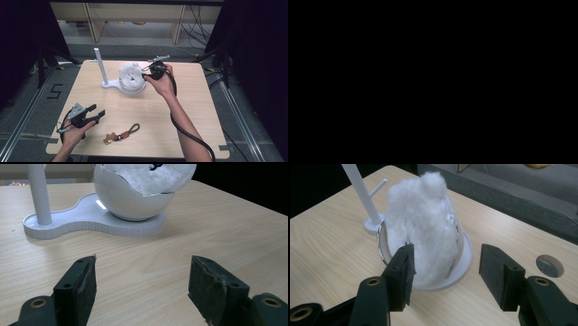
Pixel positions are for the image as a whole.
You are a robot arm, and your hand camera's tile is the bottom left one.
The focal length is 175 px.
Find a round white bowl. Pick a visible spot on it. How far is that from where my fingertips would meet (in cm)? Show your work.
Where the fingertips would meet: pixel (144, 267), depth ≈ 11.4 cm
Round white bowl: pixel (132, 200), depth ≈ 24.7 cm
Ahead = object depth − fingertip depth = 24.7 − 11.4 = 13.3 cm
Right of the fingertips ≈ -0.6 cm
Down from the fingertips ≈ -8.7 cm
Distance = √(ahead² + right² + down²) = √(13.3² + (-0.6)² + (-8.7)²) = 15.9 cm
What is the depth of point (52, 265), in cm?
20.6
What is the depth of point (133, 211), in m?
0.263
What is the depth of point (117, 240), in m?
0.267
